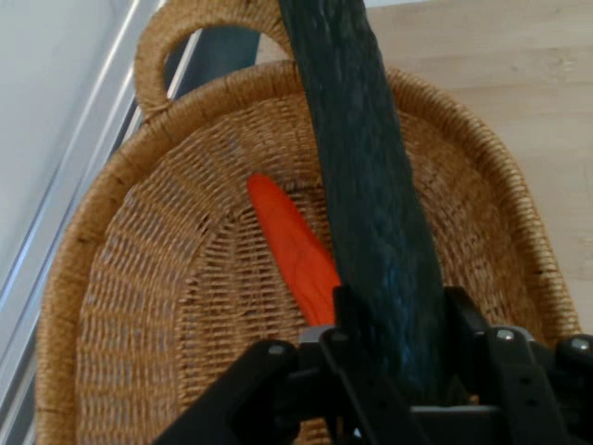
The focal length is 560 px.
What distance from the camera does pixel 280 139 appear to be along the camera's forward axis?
0.35 m

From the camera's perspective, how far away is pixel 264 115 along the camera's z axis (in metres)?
0.34

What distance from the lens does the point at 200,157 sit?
1.147 ft

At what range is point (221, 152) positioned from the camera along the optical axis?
0.35 meters

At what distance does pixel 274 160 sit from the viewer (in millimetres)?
358

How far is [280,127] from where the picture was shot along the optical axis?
1.139ft

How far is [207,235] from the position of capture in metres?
0.36

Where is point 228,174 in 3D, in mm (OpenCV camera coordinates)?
(-44, -30, 358)

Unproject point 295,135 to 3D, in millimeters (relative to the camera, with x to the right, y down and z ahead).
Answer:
(-1, -54, 349)

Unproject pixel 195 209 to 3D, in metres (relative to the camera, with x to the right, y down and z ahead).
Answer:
(-0.065, -0.008, 0.358)

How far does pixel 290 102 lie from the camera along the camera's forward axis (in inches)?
13.36

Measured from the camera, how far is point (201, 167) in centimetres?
35.2
